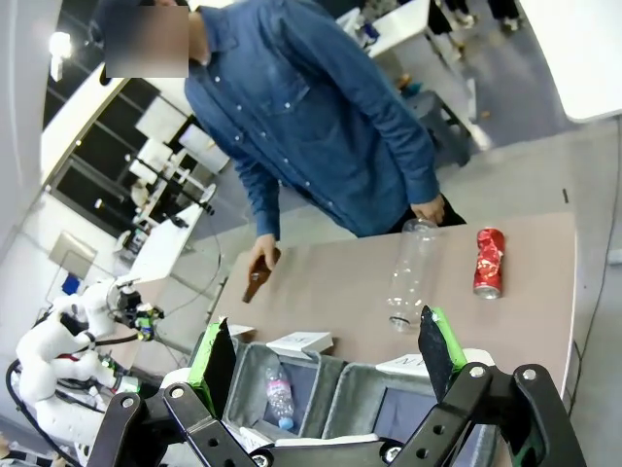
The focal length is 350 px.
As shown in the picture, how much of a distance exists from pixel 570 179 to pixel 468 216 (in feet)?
2.034

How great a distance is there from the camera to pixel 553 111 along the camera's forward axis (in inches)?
66.68

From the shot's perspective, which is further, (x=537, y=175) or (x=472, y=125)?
(x=472, y=125)

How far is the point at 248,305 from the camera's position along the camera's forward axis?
1164 mm

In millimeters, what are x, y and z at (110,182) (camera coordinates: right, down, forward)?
(-3480, -1001, 5403)

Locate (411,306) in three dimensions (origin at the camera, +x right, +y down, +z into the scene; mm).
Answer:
(208, 138, 709)

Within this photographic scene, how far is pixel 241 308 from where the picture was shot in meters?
1.188

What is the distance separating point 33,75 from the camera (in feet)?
6.494

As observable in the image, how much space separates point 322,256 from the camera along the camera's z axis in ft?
3.336

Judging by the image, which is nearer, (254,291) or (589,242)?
(254,291)

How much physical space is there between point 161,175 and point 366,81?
4527 mm

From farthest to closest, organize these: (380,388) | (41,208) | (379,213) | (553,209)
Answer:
(41,208)
(553,209)
(379,213)
(380,388)

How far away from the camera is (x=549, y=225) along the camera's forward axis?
1.838ft

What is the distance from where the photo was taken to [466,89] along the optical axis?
2.374 m

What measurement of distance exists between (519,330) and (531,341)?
3.2 cm

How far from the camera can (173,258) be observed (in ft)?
6.702

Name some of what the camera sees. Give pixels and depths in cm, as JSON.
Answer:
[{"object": "dented red can", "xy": [489, 261], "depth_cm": 58.3}, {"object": "grey CAN basket", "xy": [342, 404], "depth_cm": 60.6}]

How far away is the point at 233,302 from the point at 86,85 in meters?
5.908
